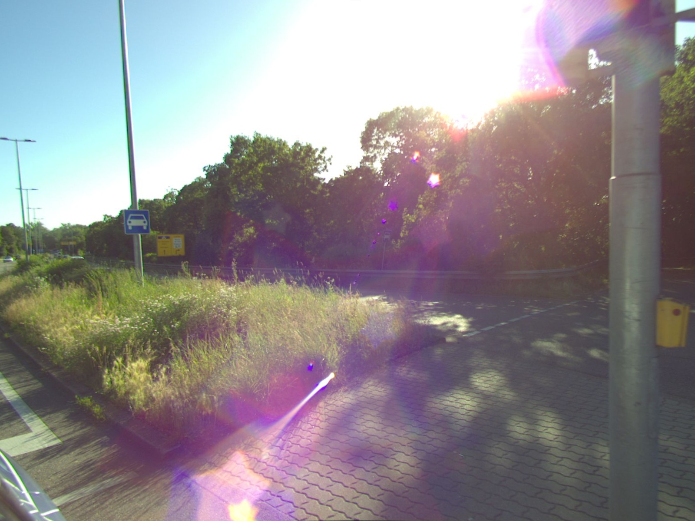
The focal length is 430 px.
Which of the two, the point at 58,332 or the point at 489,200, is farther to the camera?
the point at 489,200

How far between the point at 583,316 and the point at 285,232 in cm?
2333

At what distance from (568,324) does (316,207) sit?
20.6 m

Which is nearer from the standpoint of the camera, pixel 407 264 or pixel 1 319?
pixel 1 319

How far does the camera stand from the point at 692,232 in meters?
31.1

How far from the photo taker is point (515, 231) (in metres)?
17.3

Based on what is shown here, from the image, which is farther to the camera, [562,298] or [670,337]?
[562,298]

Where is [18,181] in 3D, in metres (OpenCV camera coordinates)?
(-24.62, -5.76, 33.14)

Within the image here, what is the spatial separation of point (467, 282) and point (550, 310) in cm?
655

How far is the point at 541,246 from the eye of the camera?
57.1 feet

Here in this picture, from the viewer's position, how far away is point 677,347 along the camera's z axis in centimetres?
595

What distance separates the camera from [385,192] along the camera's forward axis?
55.4m

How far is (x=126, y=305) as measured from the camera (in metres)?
8.82

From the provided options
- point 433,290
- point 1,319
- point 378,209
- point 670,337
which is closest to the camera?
point 670,337

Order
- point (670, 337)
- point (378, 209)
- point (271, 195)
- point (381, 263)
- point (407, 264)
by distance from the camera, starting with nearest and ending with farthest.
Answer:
point (670, 337) < point (407, 264) < point (381, 263) < point (271, 195) < point (378, 209)

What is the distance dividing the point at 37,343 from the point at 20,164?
33.1 meters

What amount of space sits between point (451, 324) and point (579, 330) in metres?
2.24

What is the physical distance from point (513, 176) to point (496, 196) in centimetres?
157

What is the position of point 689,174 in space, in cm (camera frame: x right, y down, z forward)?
(1652, -404, 2050)

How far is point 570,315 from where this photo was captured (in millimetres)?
9384

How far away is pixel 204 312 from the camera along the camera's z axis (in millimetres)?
6372

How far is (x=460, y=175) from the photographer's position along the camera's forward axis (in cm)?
2243

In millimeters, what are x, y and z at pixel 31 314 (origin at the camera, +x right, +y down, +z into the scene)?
(-6469, 1070, 9073)
